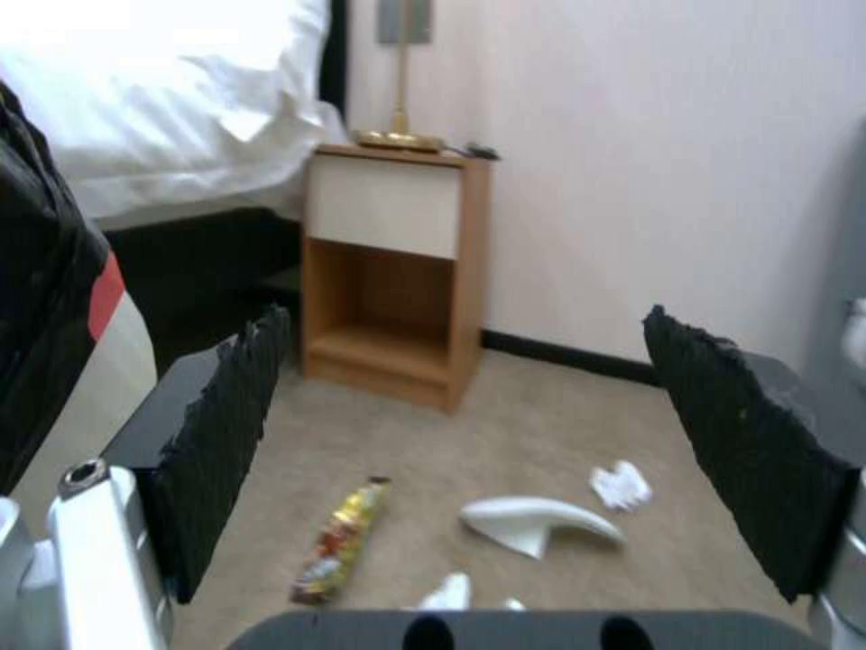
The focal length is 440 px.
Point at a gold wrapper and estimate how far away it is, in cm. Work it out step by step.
Position in the image: (339, 543)
Opposite edges: (321, 530), (361, 550)
Size in pixels = sqrt((361 - 321)^2 + (550 - 530)^2) = 45 px
True size ≈ 7.0 cm
Distance = focal length * true size / size in pixels = 440 * 7.0 / 45 = 68.4 cm
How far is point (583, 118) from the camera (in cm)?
116.8
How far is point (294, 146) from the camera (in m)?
0.919
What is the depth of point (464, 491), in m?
0.787
